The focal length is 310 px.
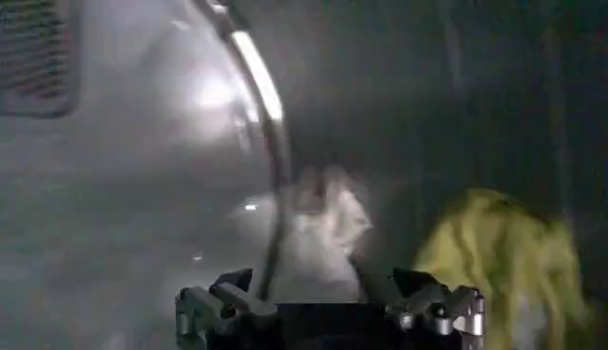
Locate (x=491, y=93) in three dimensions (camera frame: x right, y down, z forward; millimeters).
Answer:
(176, -76, 288)

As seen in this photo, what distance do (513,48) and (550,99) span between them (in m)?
0.06

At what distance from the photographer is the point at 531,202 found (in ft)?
0.91

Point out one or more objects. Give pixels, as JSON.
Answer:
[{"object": "clothes", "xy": [503, 262]}]

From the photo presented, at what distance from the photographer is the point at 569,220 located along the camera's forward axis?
0.867ft

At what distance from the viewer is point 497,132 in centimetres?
28.8

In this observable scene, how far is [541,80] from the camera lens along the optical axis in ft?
0.90

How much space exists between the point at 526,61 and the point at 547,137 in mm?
71

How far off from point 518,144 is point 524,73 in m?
0.06

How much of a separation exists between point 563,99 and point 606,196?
87mm

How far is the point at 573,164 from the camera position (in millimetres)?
264

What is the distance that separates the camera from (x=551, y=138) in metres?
0.27

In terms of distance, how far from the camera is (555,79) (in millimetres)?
271

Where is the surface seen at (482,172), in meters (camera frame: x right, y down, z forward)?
(0.168, -0.003, 0.291)

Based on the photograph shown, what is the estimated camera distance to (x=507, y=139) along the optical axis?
0.935ft
